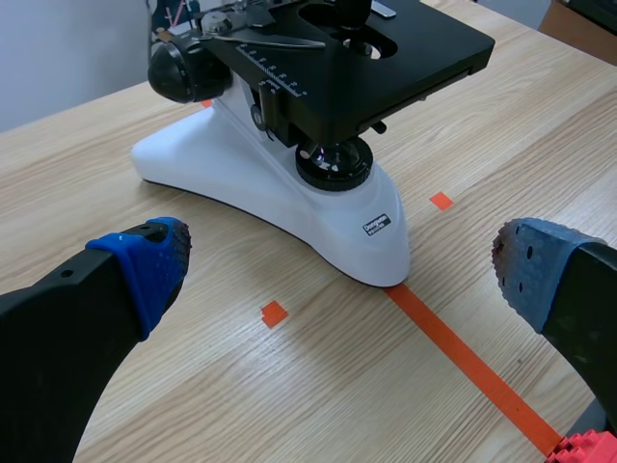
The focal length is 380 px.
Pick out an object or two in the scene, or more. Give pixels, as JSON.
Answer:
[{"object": "objective lens", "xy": [352, 13]}]

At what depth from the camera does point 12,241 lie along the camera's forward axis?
36.0 centimetres

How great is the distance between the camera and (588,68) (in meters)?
0.56

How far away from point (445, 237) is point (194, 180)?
0.25 metres

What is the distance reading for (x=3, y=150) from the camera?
1.420 feet

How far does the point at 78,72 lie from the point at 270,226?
4.157ft

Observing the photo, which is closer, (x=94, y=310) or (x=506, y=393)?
(x=94, y=310)

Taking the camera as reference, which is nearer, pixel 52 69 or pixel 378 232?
pixel 378 232

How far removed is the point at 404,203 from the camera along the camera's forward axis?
0.40m

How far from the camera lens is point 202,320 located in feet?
1.04

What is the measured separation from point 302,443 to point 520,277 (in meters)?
0.22

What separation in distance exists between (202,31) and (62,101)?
1.33 m

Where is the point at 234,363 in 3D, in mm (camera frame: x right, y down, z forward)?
(-61, 98, 298)

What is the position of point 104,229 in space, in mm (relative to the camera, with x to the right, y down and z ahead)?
(-204, -9, 371)

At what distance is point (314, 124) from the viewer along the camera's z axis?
0.19 m

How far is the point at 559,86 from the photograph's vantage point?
532mm

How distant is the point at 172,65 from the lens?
0.957ft

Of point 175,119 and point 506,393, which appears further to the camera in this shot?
point 175,119
